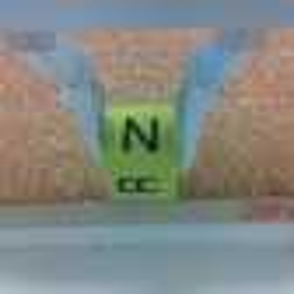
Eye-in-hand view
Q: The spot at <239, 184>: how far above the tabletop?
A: 0 mm
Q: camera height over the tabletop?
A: 209 mm
